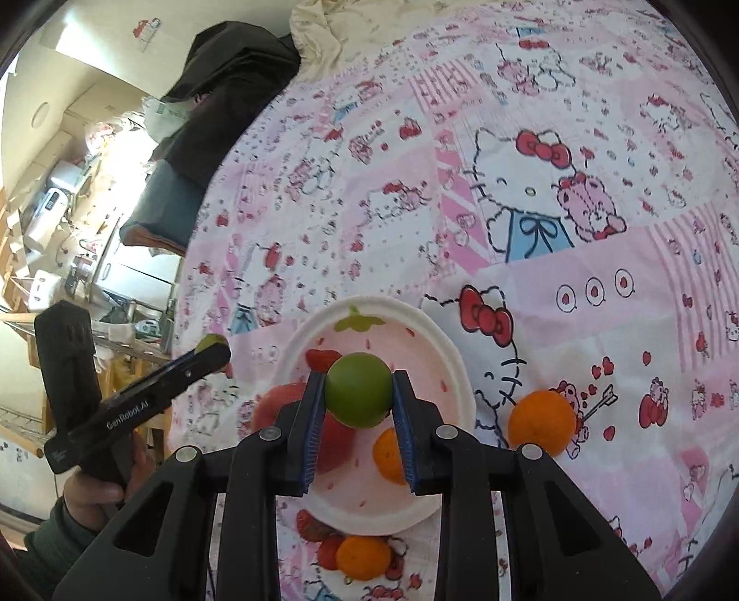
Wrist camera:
Which has more distance from the camera: point <289, 191> or the strawberry at <321, 358>? point <289, 191>
How far back from the lens is the plate at <423, 370> (centimeters)? Digits only. 20.6
Which object, point <331, 417> or point <239, 183>, has more distance to the camera? point <239, 183>
